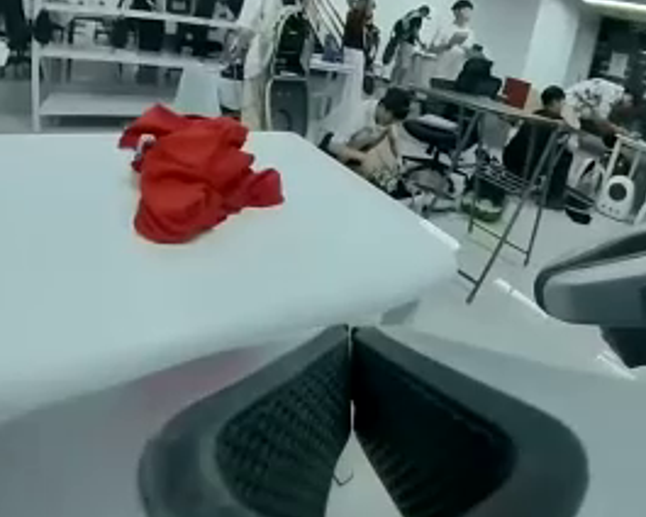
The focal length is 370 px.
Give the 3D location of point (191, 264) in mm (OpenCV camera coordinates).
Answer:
(-158, 11, 443)

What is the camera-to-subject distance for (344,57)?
375.4 centimetres

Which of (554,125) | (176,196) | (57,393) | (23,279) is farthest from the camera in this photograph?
(554,125)

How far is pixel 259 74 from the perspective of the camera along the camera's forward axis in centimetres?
200.7

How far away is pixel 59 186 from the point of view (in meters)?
0.519

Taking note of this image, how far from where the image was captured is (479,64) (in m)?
2.708

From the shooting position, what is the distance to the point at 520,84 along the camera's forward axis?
4.285m

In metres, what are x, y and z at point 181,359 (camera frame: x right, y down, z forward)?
(-0.136, 0.103, 0.362)

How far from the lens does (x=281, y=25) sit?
188.5 centimetres

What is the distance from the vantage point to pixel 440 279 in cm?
54.9

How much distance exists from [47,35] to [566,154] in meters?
4.441

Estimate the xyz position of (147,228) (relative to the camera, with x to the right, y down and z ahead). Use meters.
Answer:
(-0.224, -0.031, 0.454)

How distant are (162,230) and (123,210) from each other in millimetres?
109

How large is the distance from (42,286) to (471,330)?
1.599 metres

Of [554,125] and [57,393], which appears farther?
[554,125]

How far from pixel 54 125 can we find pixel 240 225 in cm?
316.3

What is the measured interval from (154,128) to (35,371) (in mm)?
349

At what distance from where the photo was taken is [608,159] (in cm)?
316.2

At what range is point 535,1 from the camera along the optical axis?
12.411 ft

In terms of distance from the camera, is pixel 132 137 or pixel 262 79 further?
pixel 262 79

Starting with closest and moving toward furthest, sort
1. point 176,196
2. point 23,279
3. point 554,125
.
point 23,279 → point 176,196 → point 554,125

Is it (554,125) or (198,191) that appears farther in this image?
(554,125)

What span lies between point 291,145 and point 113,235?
21.03 inches
